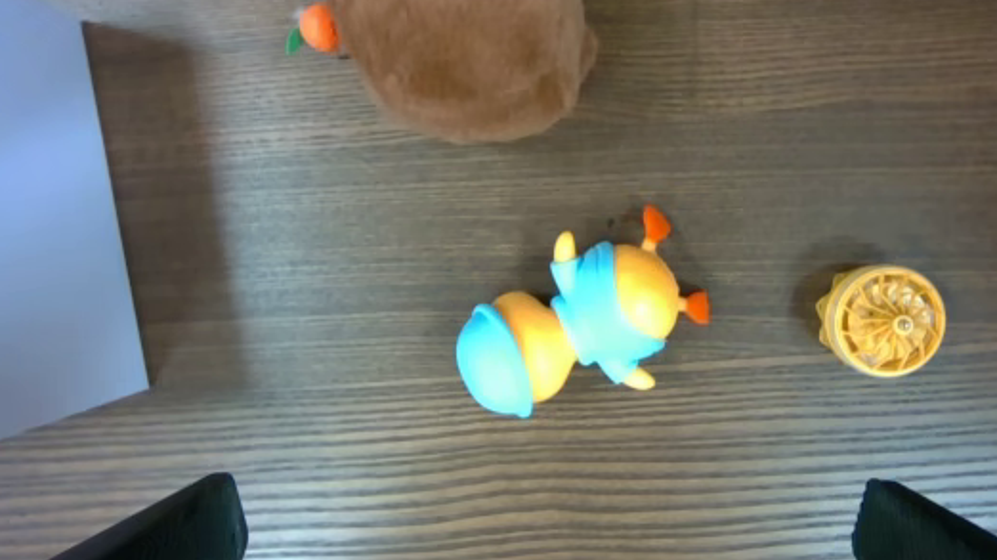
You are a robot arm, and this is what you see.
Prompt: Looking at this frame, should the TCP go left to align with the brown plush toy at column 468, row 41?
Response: Yes.

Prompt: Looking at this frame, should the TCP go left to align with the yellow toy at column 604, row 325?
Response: No.

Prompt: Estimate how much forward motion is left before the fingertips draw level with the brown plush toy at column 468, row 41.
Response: 0.159 metres.

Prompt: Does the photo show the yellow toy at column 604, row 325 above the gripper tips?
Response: Yes.

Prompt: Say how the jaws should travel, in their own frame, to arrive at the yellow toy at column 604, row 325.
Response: Right: 0.021 metres, down: 0.057 metres and forward: 0.161 metres.

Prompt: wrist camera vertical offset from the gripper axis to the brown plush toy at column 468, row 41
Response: Up: 0.057 metres.

